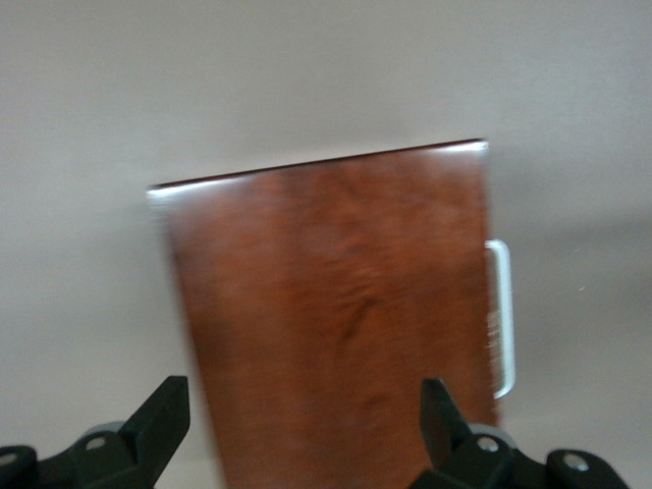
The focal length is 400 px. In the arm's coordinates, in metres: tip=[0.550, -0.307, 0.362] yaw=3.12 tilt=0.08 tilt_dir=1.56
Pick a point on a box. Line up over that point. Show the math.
Box: pixel (336, 325)
Going straight down, the gripper lands at: (316, 293)
Error right in the image ≈ 0.016 m
Error up in the image ≈ -0.028 m
Image right, in the arm's axes = (cos(yaw), sin(yaw)) = (cos(3.12), sin(3.12)) = (-1.000, 0.022)
Image up, in the arm's axes = (-sin(yaw), cos(yaw)) = (-0.022, -1.000)
Move = error right × image right + error up × image up = 0.016 × (-1.000, 0.022) + (-0.028) × (-0.022, -1.000) = (-0.015, 0.028) m
Target = tip + move = (0.550, -0.307) + (-0.015, 0.028) = (0.535, -0.279) m
Length of the move = √((-0.015)² + 0.028²) = 0.032 m
Lined up before moving (within 0.02 m)? 0.032 ≥ 0.02, so no
